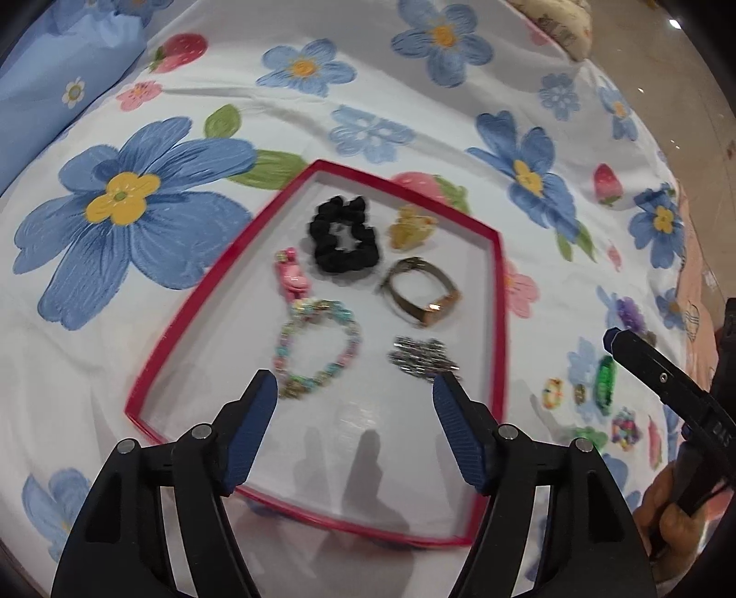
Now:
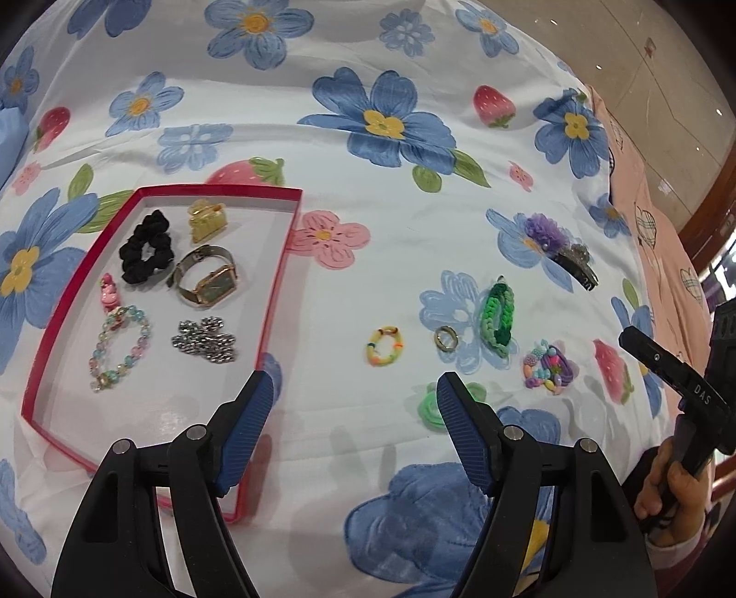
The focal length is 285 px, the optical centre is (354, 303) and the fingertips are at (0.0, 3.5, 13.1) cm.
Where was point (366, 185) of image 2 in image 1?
[529, 240]
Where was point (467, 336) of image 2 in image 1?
[588, 394]
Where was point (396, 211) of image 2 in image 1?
[551, 273]
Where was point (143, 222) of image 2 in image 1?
[335, 203]
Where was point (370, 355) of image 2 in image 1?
[546, 399]
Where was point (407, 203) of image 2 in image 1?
[556, 267]
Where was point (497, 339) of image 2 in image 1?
[606, 401]
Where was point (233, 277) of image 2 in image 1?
[456, 304]
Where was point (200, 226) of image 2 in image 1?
[410, 234]
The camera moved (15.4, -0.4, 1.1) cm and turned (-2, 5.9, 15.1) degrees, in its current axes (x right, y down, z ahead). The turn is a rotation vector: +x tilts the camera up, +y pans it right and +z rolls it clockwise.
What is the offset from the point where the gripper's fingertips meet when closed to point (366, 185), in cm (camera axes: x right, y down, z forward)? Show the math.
Same point in image 1: (529, 240)
Lens distortion: too large to triangulate
Depth ≈ 32.6 cm
Right of the camera ≈ 1.5 cm
Down from the camera ≈ -14.4 cm
Offset = (right, down, depth) - fingertips = (1.5, -14.4, 32.6) - (0.0, 3.5, 13.1) = (1.5, -17.9, 19.5) cm
Between the fingers? no
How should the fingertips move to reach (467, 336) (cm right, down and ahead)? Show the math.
Same point in image 1: (588, 394)
Lens distortion: too large to triangulate
Depth ≈ 24.3 cm
Right of the camera ≈ 10.2 cm
Down from the camera ≈ 3.1 cm
Offset = (right, down, depth) - fingertips = (10.2, 3.1, 24.3) - (0.0, 3.5, 13.1) = (10.2, -0.4, 11.2) cm
Between the fingers? no
